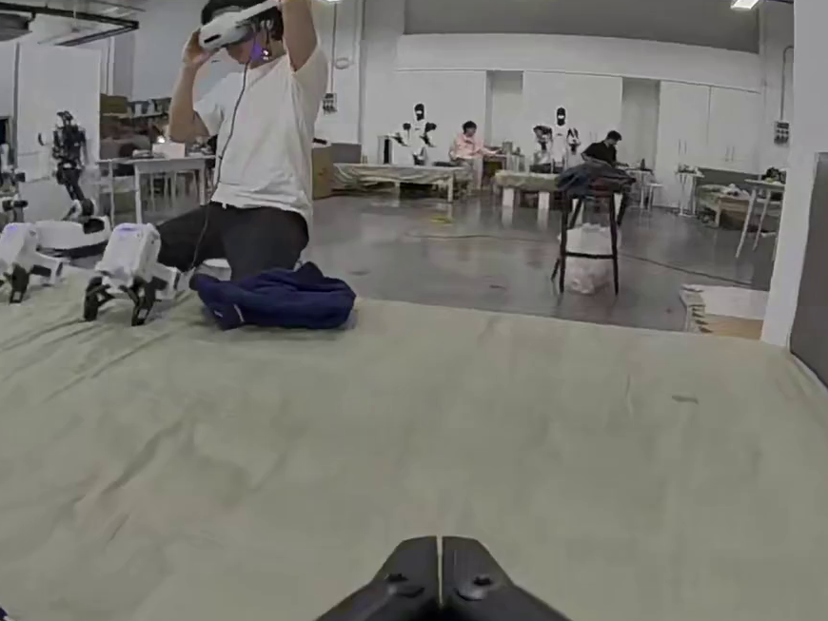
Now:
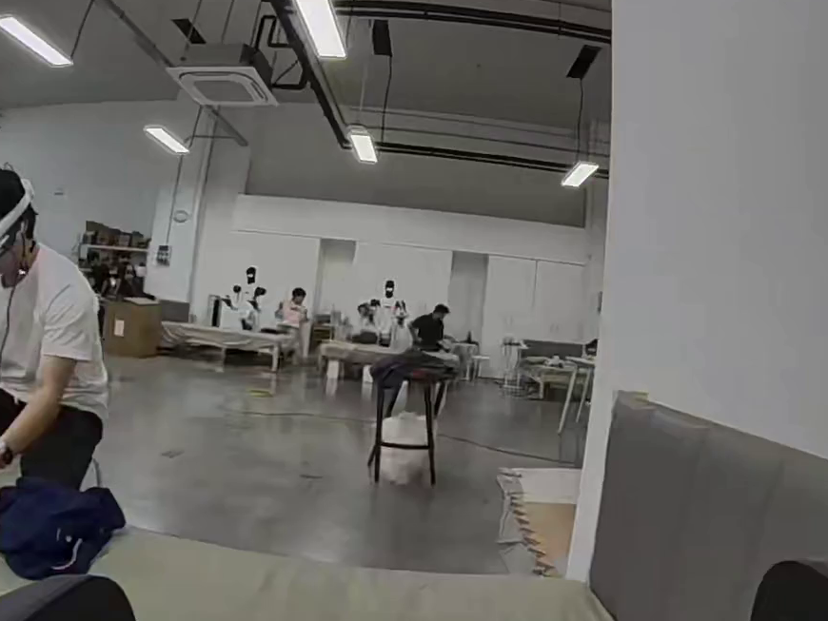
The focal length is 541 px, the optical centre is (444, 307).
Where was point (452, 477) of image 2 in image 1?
[635, 291]
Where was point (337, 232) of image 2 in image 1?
[503, 64]
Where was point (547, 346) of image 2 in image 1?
[723, 175]
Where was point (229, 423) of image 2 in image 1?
[411, 248]
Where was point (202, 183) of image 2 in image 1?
[360, 28]
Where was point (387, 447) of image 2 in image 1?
[572, 257]
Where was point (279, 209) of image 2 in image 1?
[442, 44]
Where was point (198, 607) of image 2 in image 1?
[427, 346]
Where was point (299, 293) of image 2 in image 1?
[469, 126]
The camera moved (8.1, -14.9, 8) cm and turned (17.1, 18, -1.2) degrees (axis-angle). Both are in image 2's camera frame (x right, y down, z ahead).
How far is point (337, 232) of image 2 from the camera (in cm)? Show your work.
Match in image 1: (503, 64)
Lens distortion: too large to triangulate
Depth ~ 890.8 cm
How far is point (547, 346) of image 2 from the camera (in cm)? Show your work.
Match in image 1: (723, 175)
Lens distortion: too large to triangulate
Depth ~ 897.6 cm
